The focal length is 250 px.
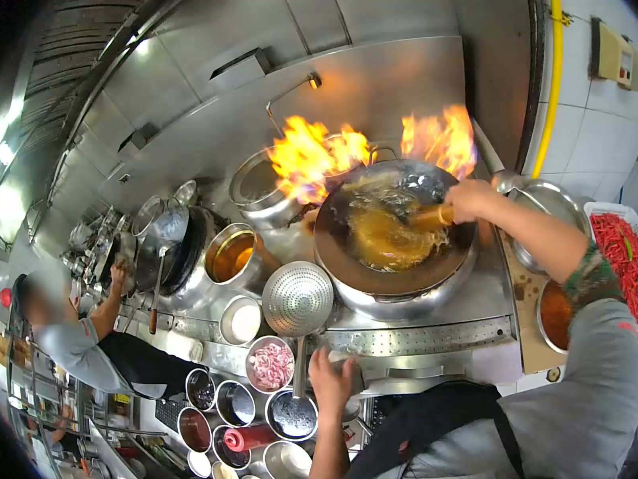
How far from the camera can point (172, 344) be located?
0.793 meters

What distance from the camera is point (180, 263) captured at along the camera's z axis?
0.963m

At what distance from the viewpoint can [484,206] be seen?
338 mm

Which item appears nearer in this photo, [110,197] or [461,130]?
[461,130]

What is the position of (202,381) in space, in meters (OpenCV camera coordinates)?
(-0.412, 0.480, 0.672)

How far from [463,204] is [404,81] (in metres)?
0.797

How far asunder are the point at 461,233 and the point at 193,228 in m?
1.045

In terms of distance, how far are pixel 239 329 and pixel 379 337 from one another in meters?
0.457

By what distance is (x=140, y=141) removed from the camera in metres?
1.173

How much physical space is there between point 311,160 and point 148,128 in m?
1.191

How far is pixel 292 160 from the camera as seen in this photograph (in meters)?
0.800

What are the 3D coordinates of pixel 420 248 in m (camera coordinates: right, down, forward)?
(0.278, 0.023, 0.633)

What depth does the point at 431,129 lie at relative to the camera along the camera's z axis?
0.669 m

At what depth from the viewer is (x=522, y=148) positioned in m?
0.520

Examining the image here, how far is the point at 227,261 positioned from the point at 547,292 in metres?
1.016

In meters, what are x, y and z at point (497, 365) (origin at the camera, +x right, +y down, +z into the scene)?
(0.433, 0.312, 0.423)

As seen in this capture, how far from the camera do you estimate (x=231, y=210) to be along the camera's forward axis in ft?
4.206

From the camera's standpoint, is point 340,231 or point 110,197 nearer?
point 340,231

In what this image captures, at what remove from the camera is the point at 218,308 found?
98.3cm

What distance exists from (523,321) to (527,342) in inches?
2.40
